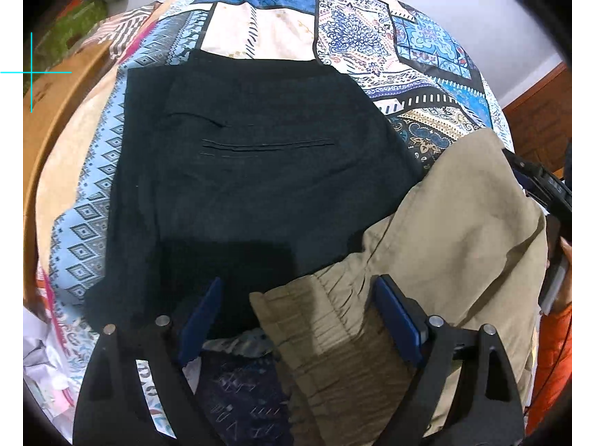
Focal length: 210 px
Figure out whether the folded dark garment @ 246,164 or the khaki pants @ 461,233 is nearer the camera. khaki pants
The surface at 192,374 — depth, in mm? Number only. 100
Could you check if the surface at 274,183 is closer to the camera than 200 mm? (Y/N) Y
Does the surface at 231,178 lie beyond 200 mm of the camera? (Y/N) N
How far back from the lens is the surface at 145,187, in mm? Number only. 118
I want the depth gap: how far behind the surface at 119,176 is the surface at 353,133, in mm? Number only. 50
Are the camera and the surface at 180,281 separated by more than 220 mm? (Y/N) N
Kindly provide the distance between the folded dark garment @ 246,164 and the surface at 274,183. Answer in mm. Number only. 26
